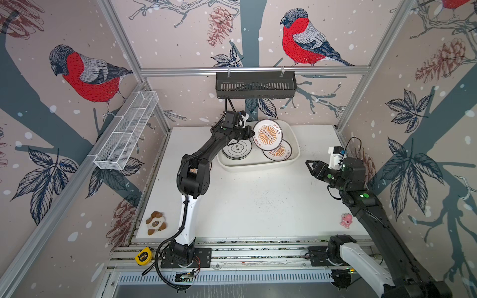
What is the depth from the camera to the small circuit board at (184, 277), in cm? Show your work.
Edge pixels: (174, 277), (193, 277)
True span: about 7.8 cm
Span in pixels = 193 - 174 = 19 px
Focal length: about 180 px
Distance = focal length * true span / span in pixels = 180 * 7.8 / 19 = 73.9 cm
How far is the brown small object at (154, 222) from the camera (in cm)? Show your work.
Edge pixels: (151, 213), (158, 231)
True span: about 8.8 cm
Span in pixels = sqrt((158 - 151)^2 + (231 - 213)^2) = 19 px
Distance = focal length * true span / span in pixels = 180 * 8.8 / 19 = 83.4 cm
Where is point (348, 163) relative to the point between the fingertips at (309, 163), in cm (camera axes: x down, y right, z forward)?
-2.2, 5.5, -19.5
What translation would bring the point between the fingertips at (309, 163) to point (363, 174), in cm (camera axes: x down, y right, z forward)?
1.2, 8.9, -21.6
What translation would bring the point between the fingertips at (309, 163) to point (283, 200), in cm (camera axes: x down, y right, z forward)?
20.3, -8.4, 13.3
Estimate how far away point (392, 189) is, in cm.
82.1
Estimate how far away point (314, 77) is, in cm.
100.6
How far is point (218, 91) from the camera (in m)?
0.94
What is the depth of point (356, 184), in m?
0.58
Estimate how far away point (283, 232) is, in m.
0.81
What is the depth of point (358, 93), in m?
1.04
